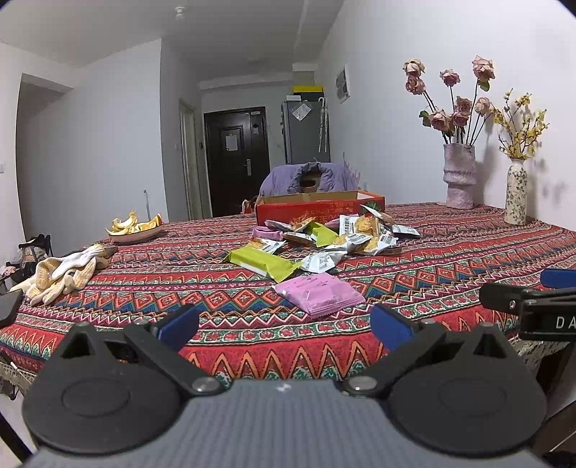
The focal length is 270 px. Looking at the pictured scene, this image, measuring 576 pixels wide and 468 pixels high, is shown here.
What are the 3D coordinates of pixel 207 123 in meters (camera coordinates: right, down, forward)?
(-1.483, -2.216, 4.647)

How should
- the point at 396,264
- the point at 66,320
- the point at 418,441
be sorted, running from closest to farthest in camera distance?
the point at 418,441, the point at 66,320, the point at 396,264

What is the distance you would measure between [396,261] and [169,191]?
305.2 cm

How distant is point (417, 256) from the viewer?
0.411 m

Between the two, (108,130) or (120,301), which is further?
(108,130)

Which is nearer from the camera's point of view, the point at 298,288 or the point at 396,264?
the point at 298,288

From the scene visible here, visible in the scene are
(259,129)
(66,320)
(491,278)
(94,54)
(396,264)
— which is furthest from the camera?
(259,129)

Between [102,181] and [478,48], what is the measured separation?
141.19 inches

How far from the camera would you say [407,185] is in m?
1.479

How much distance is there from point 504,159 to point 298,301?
2.974ft

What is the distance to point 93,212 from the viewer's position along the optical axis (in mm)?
2736

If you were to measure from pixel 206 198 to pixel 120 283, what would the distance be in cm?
470.6

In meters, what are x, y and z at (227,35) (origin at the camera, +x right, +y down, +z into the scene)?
(-0.725, -2.555, 2.590)

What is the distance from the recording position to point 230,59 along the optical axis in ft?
11.126

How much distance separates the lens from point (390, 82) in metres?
1.431

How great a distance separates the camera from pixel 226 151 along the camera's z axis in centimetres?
483.4

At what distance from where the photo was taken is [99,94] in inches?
93.13

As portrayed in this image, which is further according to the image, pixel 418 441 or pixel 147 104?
pixel 147 104

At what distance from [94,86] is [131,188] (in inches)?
59.79

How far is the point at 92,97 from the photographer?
2356 mm

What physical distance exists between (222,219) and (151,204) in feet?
7.696

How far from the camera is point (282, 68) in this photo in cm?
390.7

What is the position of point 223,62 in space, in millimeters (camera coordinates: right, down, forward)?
(-973, -2770, 3458)
